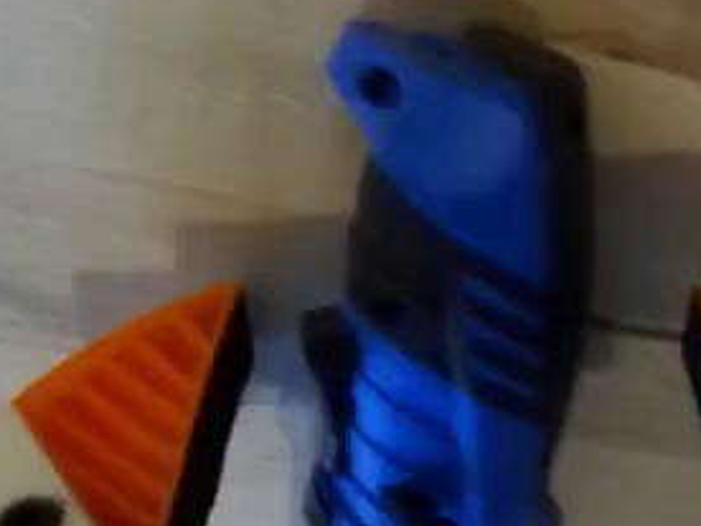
1. How far away does pixel (664, 72) sit from the point where this was shot? Give it in mm. Digits only.
180
2. How far away does pixel (293, 425) sit from the point where this was shot? Give it in mm. Digits only.
221
3. How far away does pixel (453, 423) sit from the point where this was shot? Give it in mm. Digits only.
190
4. How far away does pixel (620, 52) sit from the point where this was shot? Give it in mm. Digits only.
178
5. How far away does pixel (153, 90) sit from the point where this was shot? Give it in mm. Digits only.
184
